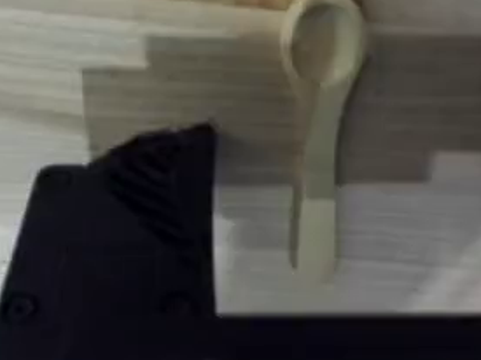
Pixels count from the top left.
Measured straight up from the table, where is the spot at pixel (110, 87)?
0.0 centimeters

